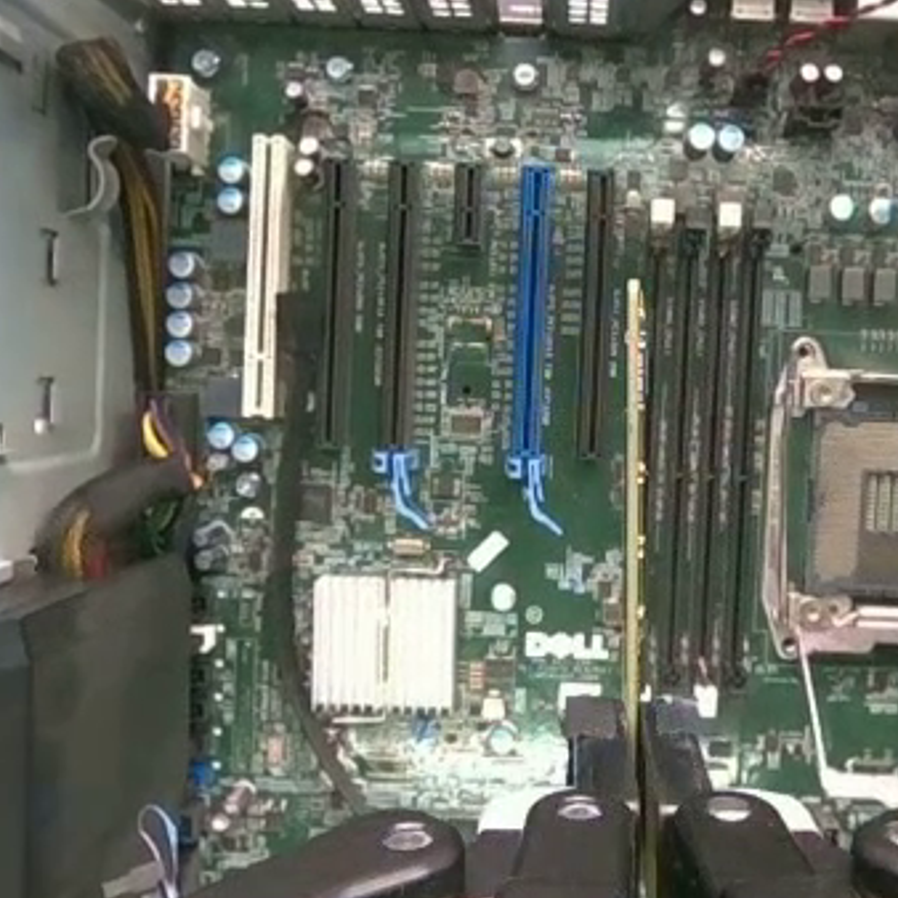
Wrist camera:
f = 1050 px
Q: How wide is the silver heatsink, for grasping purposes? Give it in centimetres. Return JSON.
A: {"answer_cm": 4.5}
